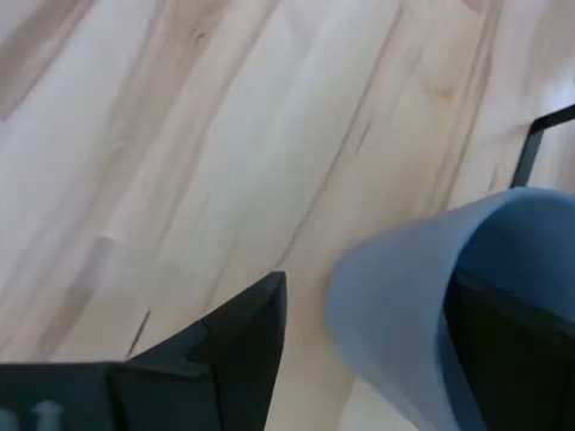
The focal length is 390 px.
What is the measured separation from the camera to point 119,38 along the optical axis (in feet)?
0.542

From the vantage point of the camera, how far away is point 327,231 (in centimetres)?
18.4

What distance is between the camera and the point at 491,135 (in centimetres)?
22.0

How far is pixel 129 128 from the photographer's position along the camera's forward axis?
0.163 m

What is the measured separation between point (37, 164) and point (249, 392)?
127 mm

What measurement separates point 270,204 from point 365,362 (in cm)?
7.9

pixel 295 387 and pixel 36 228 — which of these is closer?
pixel 36 228

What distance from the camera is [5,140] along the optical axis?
0.495ft

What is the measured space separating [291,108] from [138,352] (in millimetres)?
123

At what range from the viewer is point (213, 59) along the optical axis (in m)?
0.176

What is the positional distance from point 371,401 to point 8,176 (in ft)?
0.582

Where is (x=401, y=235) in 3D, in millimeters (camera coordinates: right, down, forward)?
(42, 7, 137)

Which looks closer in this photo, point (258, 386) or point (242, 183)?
point (258, 386)

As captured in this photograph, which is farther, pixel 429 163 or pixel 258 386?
pixel 429 163

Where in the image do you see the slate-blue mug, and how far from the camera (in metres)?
(539, 275), 0.135 metres

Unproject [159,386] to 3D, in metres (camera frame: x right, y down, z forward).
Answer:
(-0.014, 0.019, 0.045)

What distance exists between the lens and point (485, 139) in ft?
0.715

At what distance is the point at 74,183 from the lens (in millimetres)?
156
